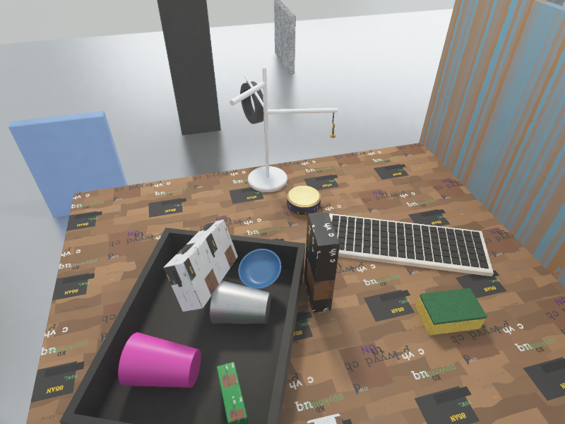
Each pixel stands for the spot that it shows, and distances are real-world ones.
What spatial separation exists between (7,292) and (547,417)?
2.020 meters

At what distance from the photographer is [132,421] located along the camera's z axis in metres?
0.632

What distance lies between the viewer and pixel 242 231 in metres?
0.961

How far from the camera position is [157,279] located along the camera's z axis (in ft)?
2.665

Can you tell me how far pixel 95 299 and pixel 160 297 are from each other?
13.1 cm

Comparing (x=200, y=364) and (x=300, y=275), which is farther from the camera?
(x=300, y=275)

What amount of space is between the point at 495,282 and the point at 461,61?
1.835ft

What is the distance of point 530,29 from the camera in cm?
81.1

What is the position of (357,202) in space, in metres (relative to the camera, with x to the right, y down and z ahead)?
(0.193, -0.025, 1.043)

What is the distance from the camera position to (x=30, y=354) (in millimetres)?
1577

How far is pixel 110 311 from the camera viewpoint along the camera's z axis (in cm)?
78.9

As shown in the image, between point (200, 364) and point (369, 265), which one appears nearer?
point (200, 364)

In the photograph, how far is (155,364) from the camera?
628 millimetres

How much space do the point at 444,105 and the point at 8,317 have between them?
1862mm

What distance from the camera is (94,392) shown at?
62.1 centimetres

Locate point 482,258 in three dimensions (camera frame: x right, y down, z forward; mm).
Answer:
(432, 100, 873)

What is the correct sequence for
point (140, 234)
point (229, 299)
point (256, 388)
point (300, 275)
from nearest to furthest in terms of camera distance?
point (256, 388)
point (229, 299)
point (300, 275)
point (140, 234)
